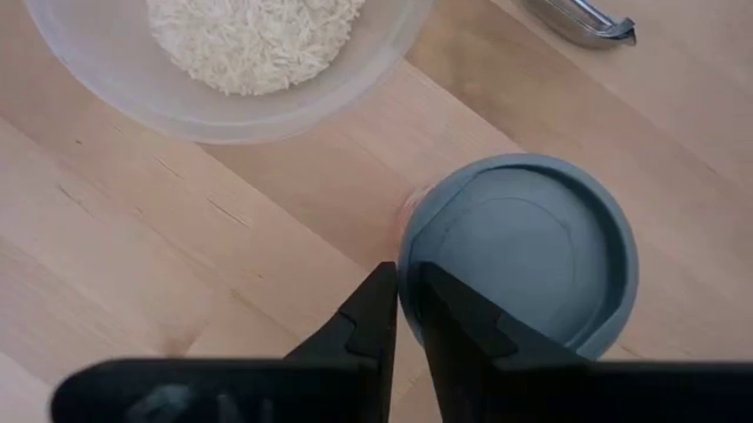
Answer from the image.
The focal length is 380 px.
Work out how far left or right the thin utensil at [584, 18] is from the claw.
A. left 3.4 inches B. right 3.4 inches
B.

If the hand keeps moving straight where it points, how far until the fingertips are level with the thin utensil at [584, 18]?
A. 7.2 inches B. 4.1 inches
B.

Determine, in the wrist camera frame, whether the TCP must shift up or down to point straight at the thin utensil at [584, 18].
A. up B. down
A.

